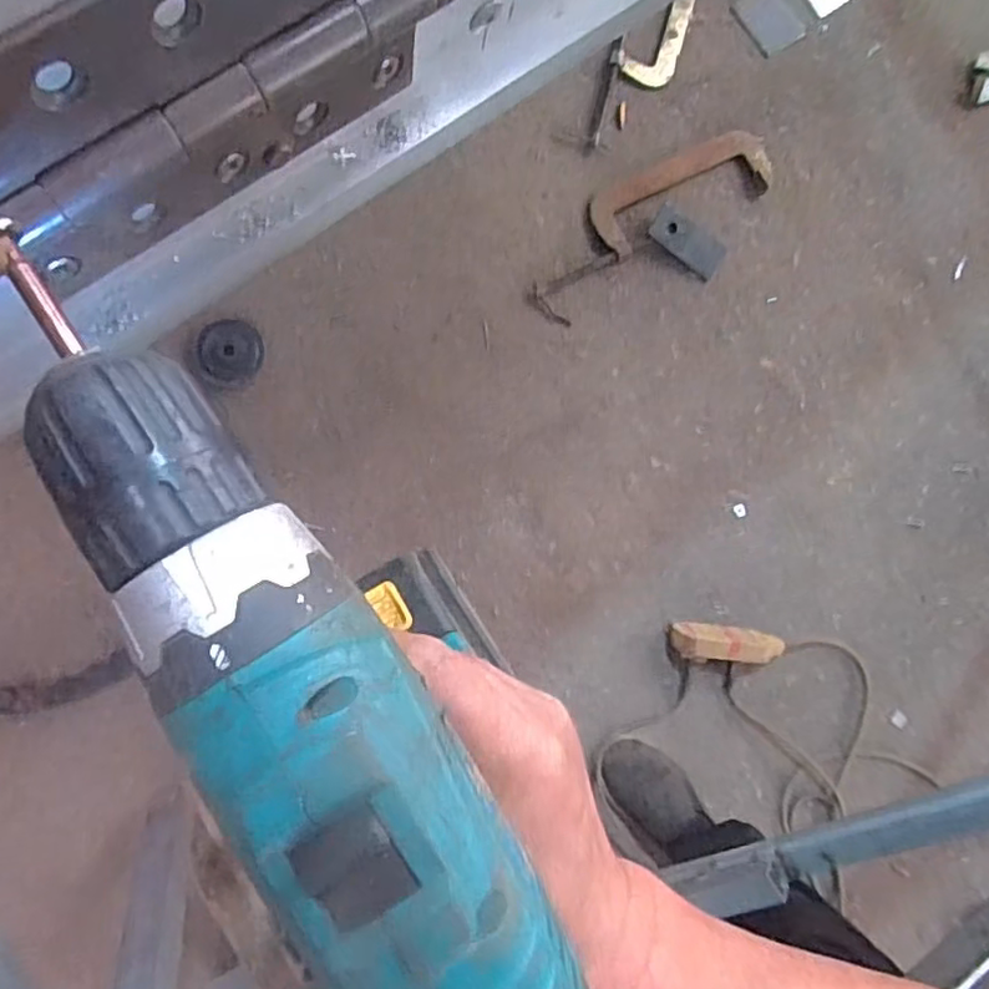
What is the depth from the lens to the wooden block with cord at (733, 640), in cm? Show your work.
Opposite edges: (667, 638), (786, 649)
Actual size across the line of sight ≈ 17.8 cm
Size in the image = √((786 − 667)² + (649 − 638)²) = 120 px
Focal length ≈ 750 px
Depth = focal length × actual size / size in the image = 750 × 17.8 / 120 = 111.2 cm
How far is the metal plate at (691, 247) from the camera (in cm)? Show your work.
Opposite edges: (653, 218), (719, 266)
Actual size across the line of sight ≈ 12.9 cm
Size in the image = √((719 − 653)² + (266 − 218)²) = 82 px
Depth = focal length × actual size / size in the image = 750 × 12.9 / 82 = 118.0 cm
